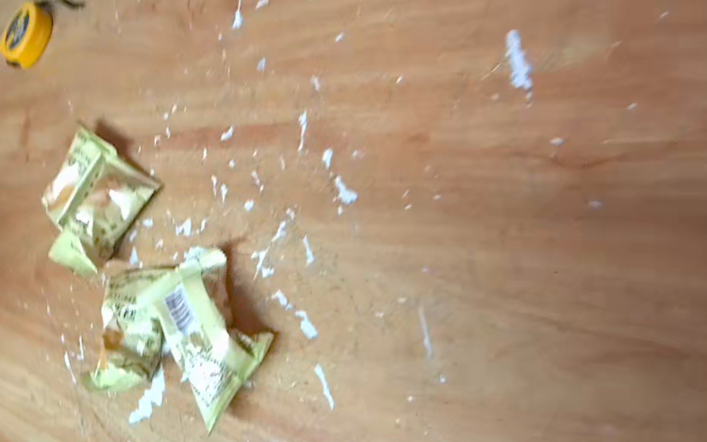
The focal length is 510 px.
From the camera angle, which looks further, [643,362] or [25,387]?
[25,387]

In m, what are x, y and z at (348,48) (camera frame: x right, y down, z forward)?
(-0.006, -0.086, 0.283)

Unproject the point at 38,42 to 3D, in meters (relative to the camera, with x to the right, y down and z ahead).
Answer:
(-0.298, -0.162, 0.428)

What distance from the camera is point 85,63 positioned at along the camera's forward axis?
39.4cm

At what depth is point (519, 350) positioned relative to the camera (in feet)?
0.71

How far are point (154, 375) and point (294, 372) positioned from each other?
94mm

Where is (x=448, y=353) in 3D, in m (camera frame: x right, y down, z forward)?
(0.034, 0.050, 0.224)

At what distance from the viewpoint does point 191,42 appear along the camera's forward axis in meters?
0.34

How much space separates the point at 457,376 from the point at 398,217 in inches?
2.67

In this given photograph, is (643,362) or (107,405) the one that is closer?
(643,362)

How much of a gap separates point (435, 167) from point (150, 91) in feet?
0.71

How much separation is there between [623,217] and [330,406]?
0.430 ft

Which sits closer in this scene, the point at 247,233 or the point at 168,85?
the point at 247,233

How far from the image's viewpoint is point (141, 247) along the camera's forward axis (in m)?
0.31

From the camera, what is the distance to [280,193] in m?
0.28

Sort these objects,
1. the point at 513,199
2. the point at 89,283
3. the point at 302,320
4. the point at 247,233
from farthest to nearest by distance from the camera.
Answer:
the point at 89,283 > the point at 247,233 > the point at 302,320 > the point at 513,199

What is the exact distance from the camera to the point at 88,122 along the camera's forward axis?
370 mm

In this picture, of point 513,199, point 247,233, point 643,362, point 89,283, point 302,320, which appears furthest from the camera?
point 89,283

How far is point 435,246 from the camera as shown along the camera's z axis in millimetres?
238

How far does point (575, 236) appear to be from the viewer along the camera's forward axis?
0.22 m

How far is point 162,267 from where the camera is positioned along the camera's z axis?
0.29 meters

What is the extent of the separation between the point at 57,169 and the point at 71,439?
0.20 m

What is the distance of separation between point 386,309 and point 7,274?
1.070 feet
